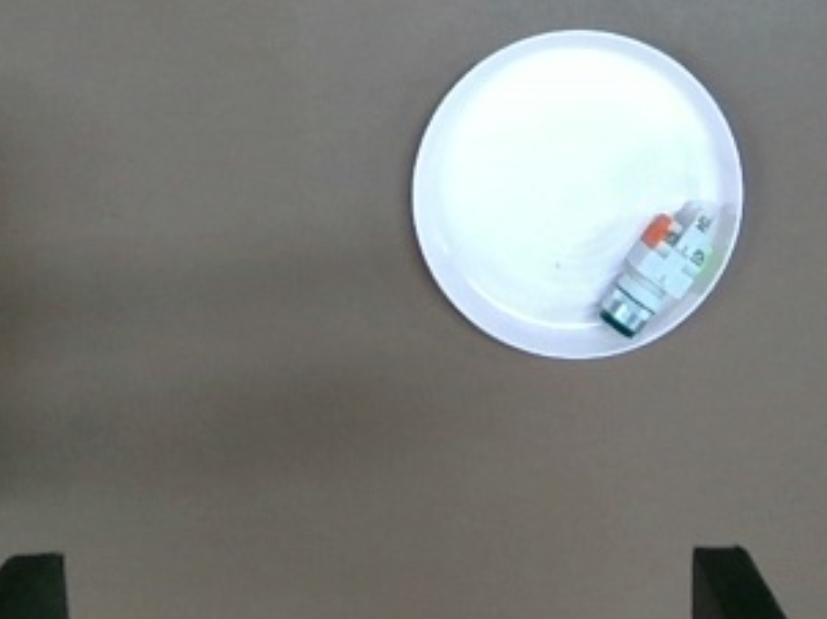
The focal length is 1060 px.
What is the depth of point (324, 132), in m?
0.609
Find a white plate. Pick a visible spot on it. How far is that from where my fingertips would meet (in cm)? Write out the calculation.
Where the fingertips would meet: at (380, 571), depth ≈ 16.4 cm
White plate: at (581, 132), depth ≈ 60.3 cm
Ahead = object depth − fingertip depth = 60.3 − 16.4 = 43.9 cm
Right of the fingertips ≈ 8.6 cm
Down from the fingertips ≈ -8.9 cm
Total distance = √(ahead² + right² + down²) = √(43.9² + 8.6² + (-8.9)²) = 45.6 cm
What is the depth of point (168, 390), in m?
0.621
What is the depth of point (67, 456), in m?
0.625
